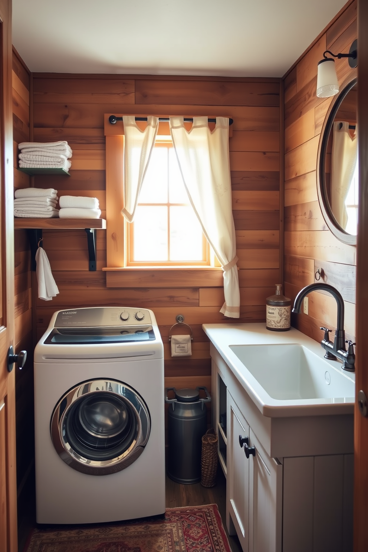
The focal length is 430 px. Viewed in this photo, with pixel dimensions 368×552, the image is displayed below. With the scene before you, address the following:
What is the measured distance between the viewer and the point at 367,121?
3.32 ft

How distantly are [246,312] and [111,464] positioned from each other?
4.02 ft

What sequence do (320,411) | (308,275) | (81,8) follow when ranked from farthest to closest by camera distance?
(308,275) → (81,8) → (320,411)

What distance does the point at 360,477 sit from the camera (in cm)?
107

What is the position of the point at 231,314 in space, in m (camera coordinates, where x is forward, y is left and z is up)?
(2.62, -0.29, -0.24)

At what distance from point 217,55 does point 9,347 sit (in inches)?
74.4

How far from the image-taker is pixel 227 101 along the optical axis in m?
2.67

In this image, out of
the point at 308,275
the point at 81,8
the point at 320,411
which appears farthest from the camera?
the point at 308,275

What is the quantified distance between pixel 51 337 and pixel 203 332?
3.16 feet

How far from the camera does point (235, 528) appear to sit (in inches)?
79.2

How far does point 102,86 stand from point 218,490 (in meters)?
2.50

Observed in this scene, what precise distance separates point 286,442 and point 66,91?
2.32m

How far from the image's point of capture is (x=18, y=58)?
236 cm

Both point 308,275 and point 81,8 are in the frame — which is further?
point 308,275

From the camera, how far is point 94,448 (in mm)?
2129

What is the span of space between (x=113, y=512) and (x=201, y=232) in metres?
1.67

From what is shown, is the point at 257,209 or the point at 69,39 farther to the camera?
the point at 257,209

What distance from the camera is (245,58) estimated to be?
94.4 inches

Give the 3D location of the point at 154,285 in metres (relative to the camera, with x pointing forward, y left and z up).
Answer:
(2.68, 0.18, -0.06)

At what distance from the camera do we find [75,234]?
2643 mm

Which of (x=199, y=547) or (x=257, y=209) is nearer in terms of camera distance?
(x=199, y=547)

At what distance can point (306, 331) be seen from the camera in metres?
2.37

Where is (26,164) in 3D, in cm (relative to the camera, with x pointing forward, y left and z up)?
(237, 87, 62)
